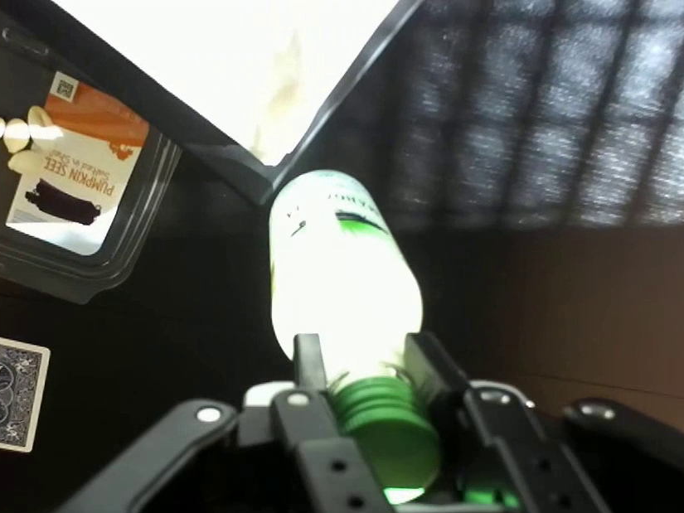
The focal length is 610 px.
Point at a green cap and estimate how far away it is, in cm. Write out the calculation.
Position in the image: (375, 408)
Endpoints: (360, 380), (420, 488)
Size in the image = sqrt((420 - 360)**2 + (488 - 380)**2) = 124 px
True size ~ 2.8 cm
Distance from the camera = focal length * true size / size in the image = 610 * 2.8 / 124 = 13.8 cm
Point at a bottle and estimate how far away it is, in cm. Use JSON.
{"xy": [346, 297], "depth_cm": 18.0}
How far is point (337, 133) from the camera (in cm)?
33.3
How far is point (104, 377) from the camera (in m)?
0.398
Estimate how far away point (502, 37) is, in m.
0.315
